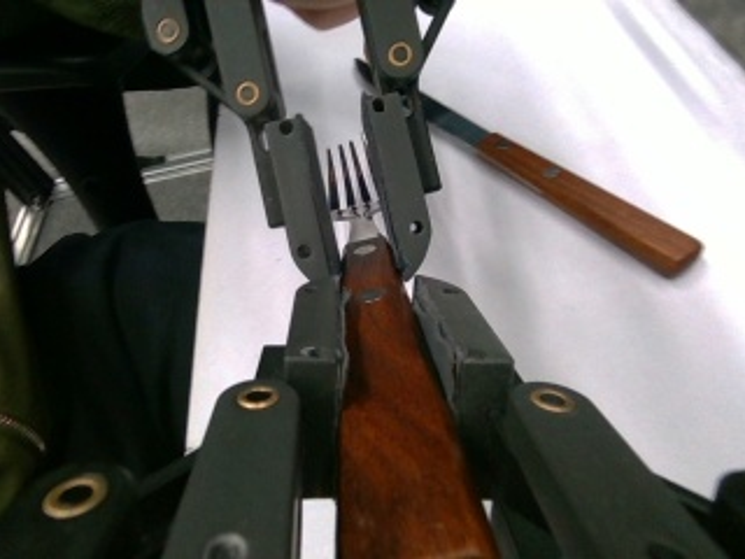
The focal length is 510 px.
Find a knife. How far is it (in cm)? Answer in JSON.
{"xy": [578, 196], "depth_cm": 20.0}
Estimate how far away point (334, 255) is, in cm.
11.9
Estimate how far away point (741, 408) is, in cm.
15.4
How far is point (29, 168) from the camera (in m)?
1.349
